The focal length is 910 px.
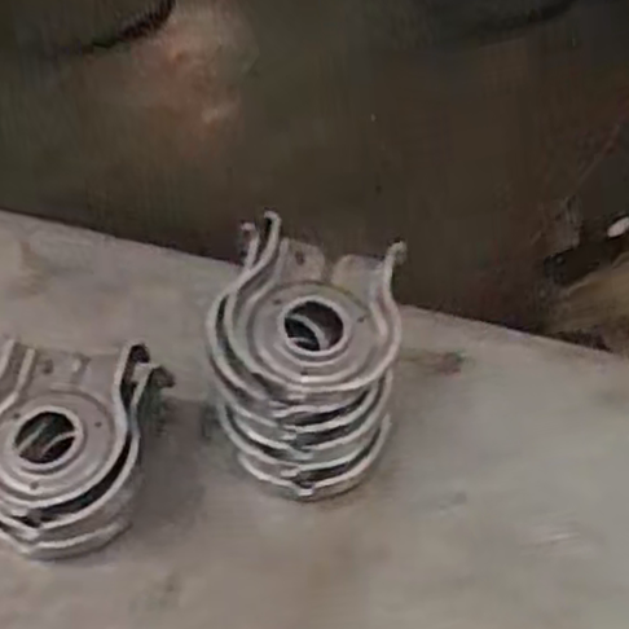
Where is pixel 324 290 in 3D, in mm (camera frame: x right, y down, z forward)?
(8, -14, 611)

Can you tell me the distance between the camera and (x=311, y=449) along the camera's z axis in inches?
23.12

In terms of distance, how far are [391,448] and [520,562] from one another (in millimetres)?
122

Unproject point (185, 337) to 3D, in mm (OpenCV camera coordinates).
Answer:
(-96, 20, 737)

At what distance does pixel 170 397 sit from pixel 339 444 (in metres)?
0.150

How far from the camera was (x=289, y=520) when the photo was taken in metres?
0.616

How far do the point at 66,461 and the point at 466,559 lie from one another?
0.264m

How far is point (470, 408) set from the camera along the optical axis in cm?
65.5

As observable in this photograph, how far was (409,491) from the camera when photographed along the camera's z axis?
2.028 feet

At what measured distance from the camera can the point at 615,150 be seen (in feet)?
2.025

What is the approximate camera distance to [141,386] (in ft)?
2.112

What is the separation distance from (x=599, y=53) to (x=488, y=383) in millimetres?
245

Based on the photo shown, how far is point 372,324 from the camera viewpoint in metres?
0.611

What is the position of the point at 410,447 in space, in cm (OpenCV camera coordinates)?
(6.7, 9.3, 63.5)

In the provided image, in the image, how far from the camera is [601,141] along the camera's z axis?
614 millimetres

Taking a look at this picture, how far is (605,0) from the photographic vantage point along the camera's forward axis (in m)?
0.494
